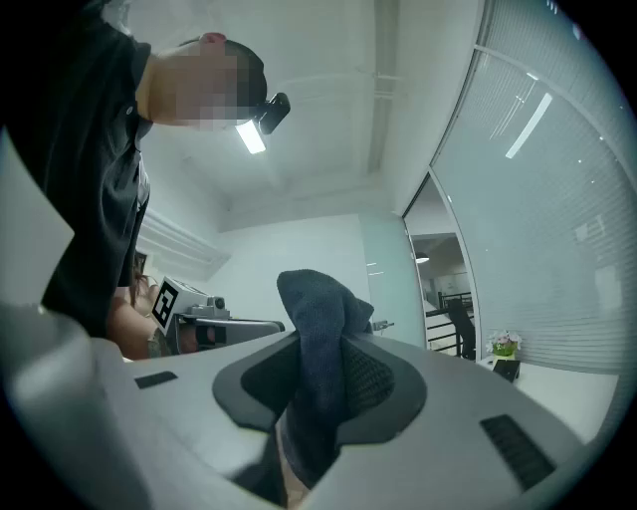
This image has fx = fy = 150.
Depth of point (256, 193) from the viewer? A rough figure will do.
About 2.7 meters from the camera.
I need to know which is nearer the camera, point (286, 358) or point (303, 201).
Closer: point (286, 358)
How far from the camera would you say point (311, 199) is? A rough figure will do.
I'd say 2.4 meters.
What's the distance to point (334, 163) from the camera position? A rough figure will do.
The depth is 2.3 meters.
